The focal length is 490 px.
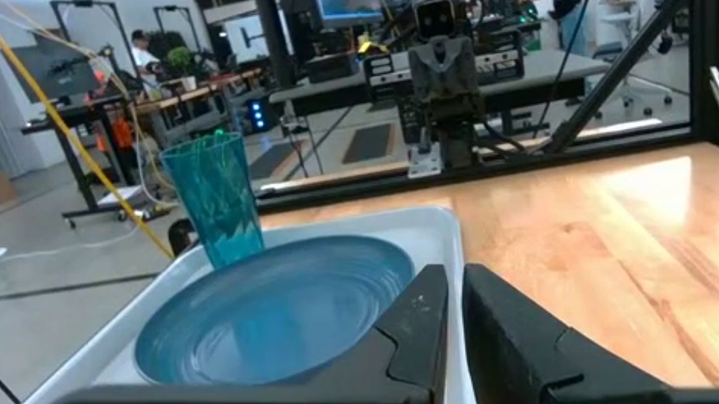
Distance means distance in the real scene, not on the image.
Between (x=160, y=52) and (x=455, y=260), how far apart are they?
4983 mm

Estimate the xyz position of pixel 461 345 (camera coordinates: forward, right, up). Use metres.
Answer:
(0.352, 0.075, -0.105)

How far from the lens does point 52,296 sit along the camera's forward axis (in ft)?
10.166

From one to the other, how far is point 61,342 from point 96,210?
227.6cm

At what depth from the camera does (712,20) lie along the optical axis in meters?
0.592

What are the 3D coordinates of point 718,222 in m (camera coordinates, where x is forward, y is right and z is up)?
(0.454, 0.357, -0.020)

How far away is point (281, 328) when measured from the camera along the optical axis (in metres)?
0.460

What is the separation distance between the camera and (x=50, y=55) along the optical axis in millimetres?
4287

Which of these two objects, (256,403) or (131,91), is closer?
(256,403)

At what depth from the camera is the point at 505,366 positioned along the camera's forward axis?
0.230 ft

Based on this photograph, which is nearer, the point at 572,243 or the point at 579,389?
the point at 579,389

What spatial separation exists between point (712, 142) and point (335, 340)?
0.615m

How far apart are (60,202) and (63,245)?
58.69 inches

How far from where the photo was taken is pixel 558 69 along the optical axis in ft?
3.369

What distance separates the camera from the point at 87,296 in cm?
297.0

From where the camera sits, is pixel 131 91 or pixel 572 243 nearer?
pixel 572 243

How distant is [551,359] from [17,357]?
2.966m

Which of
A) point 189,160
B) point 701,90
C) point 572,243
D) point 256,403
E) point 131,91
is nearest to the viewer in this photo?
point 256,403

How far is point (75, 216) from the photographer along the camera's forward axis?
4.547 m

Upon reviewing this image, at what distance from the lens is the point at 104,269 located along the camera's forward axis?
3.311 m

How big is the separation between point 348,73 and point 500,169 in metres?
0.502

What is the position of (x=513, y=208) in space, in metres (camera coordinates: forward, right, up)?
(0.603, 0.194, -0.009)

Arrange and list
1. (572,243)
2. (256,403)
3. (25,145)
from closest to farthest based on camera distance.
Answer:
(256,403), (572,243), (25,145)
